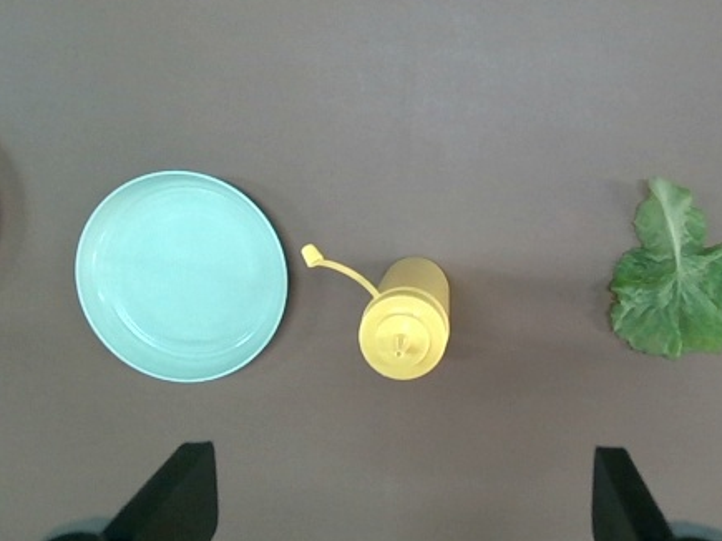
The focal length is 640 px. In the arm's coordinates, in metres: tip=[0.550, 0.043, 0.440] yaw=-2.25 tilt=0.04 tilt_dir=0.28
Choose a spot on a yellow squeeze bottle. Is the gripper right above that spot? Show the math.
Yellow squeeze bottle: pixel (404, 334)
Where the gripper would land: (453, 250)
Gap right in the picture ≈ -0.030 m
Gap up in the picture ≈ -0.037 m
Picture right, in the arm's axes = (cos(yaw), sin(yaw)) = (cos(-2.25), sin(-2.25)) = (-0.628, -0.778)
Picture up, in the arm's axes = (-sin(yaw), cos(yaw)) = (0.778, -0.628)
Move = gap right * picture right + gap up * picture up = -0.030 * (-0.628, -0.778) + (-0.037) * (0.778, -0.628) = (-0.010, 0.047) m
New position = tip + move = (0.550, 0.043) + (-0.010, 0.047) = (0.540, 0.090) m
Length of the move = sqrt((-0.010)^2 + 0.047^2) = 0.048 m
Lined up (within 0.02 m)? 0.048 >= 0.02, so no
